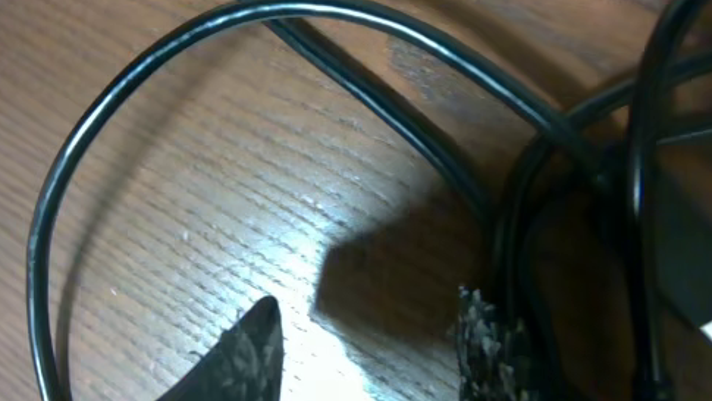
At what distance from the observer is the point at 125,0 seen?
4.54 inches

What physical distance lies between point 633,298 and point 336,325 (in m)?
0.060

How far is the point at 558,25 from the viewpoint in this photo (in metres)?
0.090

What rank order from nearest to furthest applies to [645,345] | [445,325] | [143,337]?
[645,345] < [445,325] < [143,337]

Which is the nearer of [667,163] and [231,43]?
[667,163]

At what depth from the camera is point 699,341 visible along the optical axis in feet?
0.295

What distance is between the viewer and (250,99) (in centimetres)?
10.9

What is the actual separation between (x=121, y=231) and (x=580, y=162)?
0.357ft

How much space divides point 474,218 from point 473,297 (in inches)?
0.62

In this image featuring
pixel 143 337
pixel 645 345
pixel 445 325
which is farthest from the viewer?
pixel 143 337

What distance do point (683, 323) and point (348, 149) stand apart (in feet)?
0.241

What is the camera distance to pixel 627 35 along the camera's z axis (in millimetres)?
87

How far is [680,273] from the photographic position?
88 millimetres

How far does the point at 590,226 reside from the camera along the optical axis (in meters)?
0.093

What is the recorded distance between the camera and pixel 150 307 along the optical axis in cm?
12.3

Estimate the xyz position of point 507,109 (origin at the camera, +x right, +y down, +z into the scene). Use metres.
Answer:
(0.030, -0.018, 0.094)

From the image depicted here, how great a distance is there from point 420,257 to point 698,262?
5.1 cm

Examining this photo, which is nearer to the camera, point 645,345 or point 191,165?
point 645,345

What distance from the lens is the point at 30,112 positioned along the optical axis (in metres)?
0.127

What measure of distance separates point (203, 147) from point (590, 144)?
3.32 inches

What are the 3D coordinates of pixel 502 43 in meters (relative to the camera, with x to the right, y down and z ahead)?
(0.029, -0.031, 0.093)

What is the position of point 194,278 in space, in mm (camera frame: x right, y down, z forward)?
(-40, 19, 118)

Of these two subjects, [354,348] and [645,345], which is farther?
[354,348]
